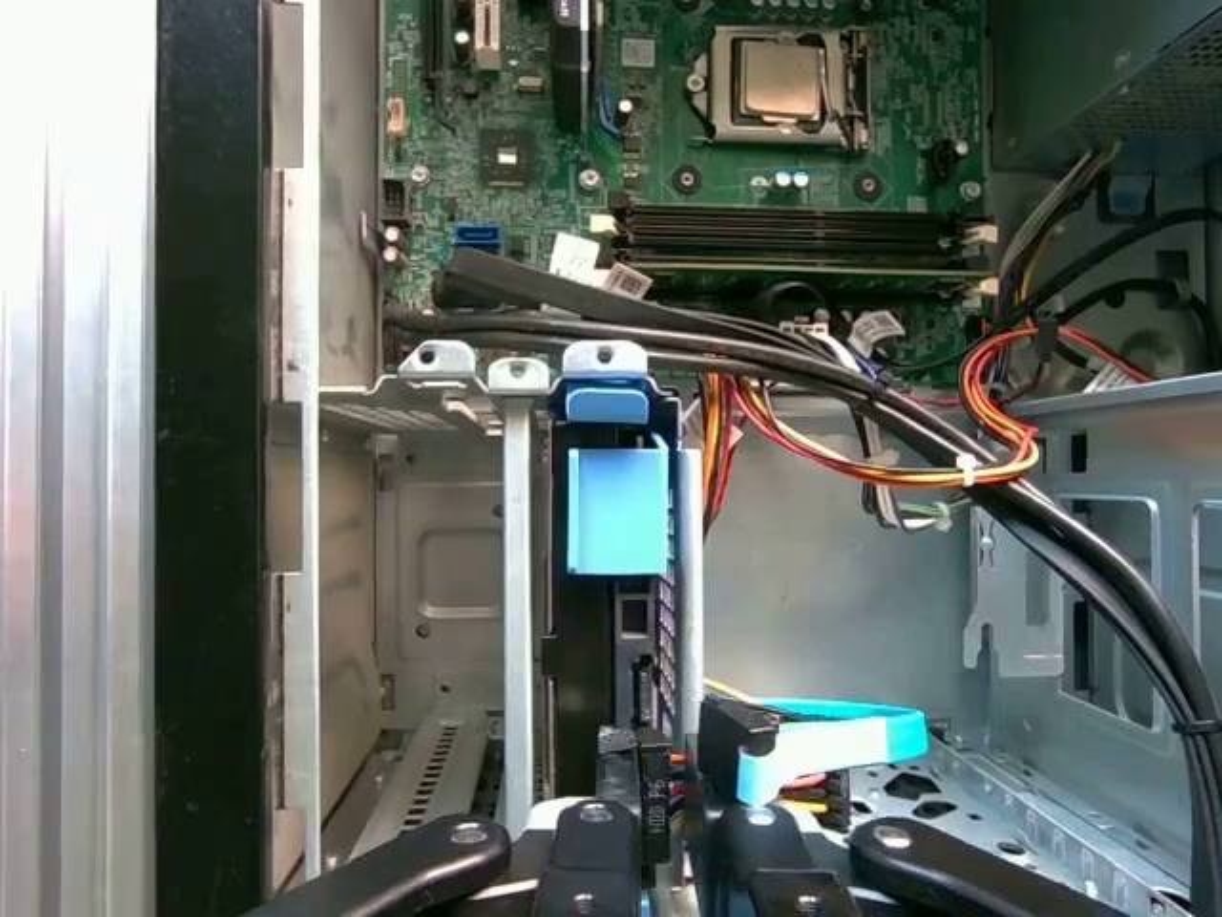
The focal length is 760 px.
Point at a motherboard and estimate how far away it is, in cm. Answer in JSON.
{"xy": [745, 151], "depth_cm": 30.1}
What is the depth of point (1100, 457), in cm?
24.6
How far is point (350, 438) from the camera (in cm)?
26.4
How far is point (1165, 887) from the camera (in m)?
0.194
